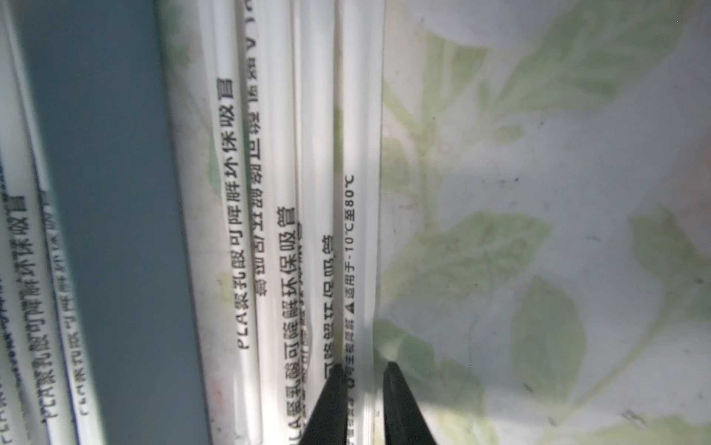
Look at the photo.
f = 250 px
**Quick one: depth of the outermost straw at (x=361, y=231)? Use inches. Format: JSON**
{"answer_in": 3}

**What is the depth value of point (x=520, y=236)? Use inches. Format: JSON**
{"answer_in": 3}

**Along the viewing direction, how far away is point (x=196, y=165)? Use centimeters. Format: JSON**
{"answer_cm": 9}

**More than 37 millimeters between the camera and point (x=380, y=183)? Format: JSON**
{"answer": true}

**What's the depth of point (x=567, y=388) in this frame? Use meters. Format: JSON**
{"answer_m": 0.09}

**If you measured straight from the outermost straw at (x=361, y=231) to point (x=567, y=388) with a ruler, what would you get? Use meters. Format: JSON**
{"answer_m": 0.09}

